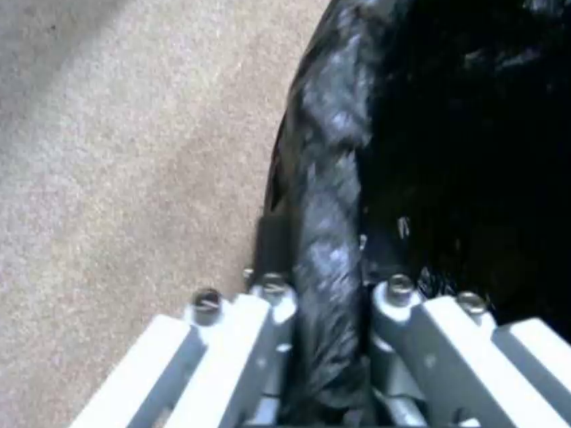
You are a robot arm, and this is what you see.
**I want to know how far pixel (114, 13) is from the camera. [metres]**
0.379 m

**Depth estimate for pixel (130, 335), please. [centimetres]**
30.1 cm

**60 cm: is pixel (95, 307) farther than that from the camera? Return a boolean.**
False

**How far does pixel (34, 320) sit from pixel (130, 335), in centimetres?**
8.0 cm

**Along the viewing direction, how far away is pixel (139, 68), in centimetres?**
36.6 cm

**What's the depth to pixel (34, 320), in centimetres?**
28.6 cm

